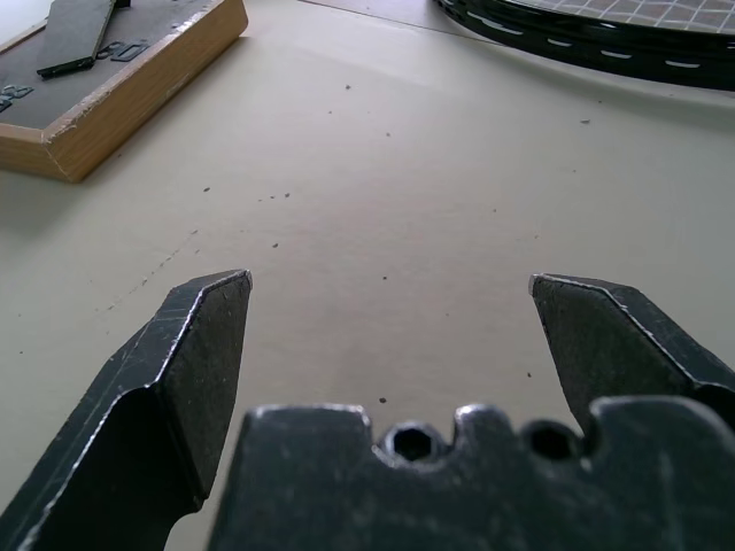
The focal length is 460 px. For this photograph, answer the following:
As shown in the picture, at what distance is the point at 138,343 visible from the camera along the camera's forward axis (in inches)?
2.57

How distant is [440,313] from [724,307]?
0.086 m

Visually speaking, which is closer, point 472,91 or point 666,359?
point 666,359

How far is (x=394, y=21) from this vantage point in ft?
0.932

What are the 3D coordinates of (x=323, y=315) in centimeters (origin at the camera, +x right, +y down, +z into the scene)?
(-1.2, 1.3, 14.8)

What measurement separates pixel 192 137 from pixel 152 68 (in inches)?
1.63

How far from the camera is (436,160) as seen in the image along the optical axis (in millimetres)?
195

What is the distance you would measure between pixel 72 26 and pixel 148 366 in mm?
288

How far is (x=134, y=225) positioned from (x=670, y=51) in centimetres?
24.8

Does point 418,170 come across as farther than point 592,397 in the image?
Yes

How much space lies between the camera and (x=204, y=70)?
0.265m

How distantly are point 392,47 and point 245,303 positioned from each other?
218 mm

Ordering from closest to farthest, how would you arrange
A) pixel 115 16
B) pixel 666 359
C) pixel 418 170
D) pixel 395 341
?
pixel 666 359 → pixel 395 341 → pixel 418 170 → pixel 115 16

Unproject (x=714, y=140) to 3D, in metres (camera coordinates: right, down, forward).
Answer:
(0.149, -0.057, 0.189)

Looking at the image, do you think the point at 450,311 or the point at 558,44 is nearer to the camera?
the point at 450,311

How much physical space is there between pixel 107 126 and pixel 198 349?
0.186 metres

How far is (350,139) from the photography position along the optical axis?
0.208 m

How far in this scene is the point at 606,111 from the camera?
8.18 inches

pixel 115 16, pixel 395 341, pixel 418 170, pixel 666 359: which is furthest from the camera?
pixel 115 16

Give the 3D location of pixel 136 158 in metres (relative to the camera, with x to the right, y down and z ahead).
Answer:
(-0.107, -0.055, 0.214)

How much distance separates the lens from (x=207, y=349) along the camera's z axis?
7.3 cm

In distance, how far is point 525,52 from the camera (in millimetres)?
242

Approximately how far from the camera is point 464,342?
13.6cm
